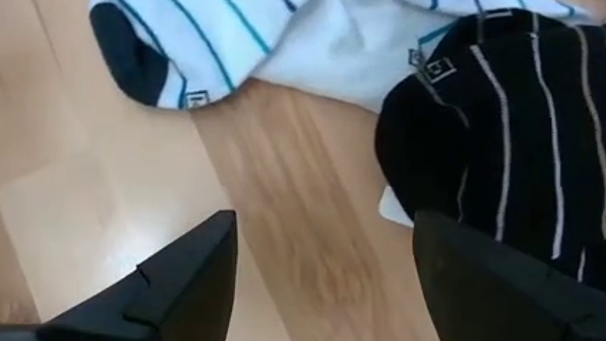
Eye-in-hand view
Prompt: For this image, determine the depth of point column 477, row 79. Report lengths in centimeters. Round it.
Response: ~16 cm.

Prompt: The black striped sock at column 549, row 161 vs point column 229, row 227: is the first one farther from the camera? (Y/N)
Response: Y.

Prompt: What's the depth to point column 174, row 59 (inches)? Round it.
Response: ~7 in.

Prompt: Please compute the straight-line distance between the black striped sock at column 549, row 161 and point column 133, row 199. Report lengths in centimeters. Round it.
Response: ~16 cm.

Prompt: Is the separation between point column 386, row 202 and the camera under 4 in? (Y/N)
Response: N.

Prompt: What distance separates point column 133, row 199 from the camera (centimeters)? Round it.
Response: ~19 cm.

